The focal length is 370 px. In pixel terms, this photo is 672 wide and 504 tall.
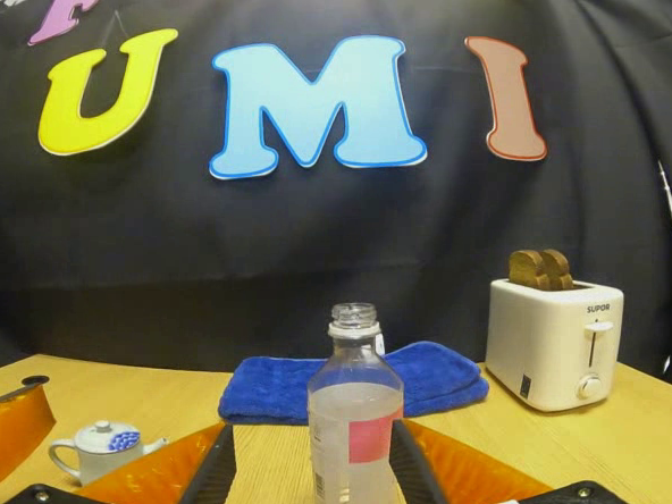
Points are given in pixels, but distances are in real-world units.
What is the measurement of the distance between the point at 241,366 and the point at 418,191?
1.361ft

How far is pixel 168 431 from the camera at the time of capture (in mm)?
340

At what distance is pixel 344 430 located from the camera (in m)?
0.173

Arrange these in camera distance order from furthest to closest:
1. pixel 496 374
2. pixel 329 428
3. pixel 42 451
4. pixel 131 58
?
pixel 131 58 > pixel 496 374 > pixel 42 451 > pixel 329 428

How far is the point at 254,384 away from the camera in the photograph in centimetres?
43.3

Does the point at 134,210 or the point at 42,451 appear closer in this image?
the point at 42,451

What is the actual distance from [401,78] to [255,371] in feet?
1.995

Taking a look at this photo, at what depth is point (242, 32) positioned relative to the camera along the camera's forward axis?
565 mm

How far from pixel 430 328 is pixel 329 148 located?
37.7cm

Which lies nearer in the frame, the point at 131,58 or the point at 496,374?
the point at 496,374

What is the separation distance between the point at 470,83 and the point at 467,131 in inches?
4.97

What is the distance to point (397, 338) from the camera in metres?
0.575

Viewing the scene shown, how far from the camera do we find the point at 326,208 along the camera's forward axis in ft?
1.841

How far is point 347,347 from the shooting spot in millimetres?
193

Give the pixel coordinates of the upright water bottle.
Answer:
(355,428)

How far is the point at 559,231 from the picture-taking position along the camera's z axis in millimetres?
600

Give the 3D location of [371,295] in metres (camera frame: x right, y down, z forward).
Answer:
(0.058, 0.079, 0.569)

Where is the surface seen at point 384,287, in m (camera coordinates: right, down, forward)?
(0.078, 0.064, 0.569)
